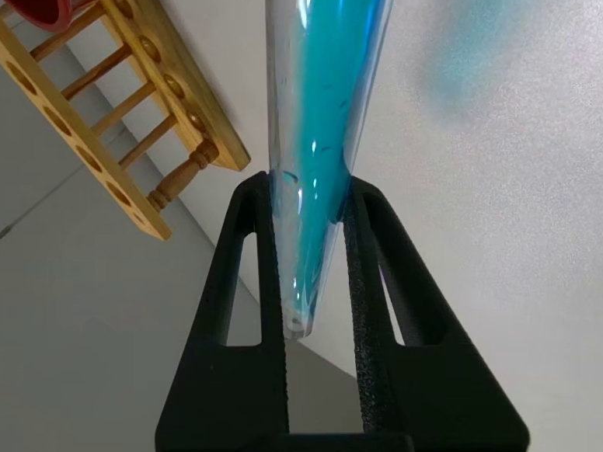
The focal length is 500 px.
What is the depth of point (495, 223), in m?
0.229
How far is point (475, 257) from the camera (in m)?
0.260
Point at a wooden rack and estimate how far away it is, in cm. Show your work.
Position in the image: (128, 12)
Edges: (49, 121), (169, 20)
Apparent size = sqrt((169 - 49)^2 + (121 - 20)^2) = 157 px
True size ≈ 9.3 cm
Depth = focal length * true size / apparent size = 500 * 9.3 / 157 = 29.6 cm
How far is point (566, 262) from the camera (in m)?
0.214
